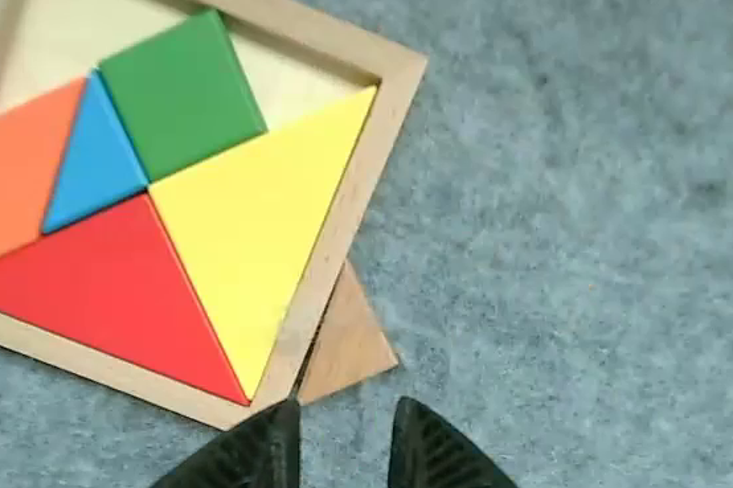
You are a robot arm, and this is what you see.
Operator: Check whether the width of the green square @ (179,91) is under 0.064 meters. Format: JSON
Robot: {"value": true}
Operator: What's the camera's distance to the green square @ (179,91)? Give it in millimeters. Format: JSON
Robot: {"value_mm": 162}
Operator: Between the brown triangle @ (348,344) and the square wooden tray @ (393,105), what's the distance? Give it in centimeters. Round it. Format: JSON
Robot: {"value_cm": 7}
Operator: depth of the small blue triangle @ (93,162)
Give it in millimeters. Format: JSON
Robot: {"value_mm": 166}
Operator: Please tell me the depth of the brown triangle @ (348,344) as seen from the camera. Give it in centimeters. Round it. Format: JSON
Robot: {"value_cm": 17}
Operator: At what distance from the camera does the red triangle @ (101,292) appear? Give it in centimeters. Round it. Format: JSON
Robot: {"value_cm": 17}
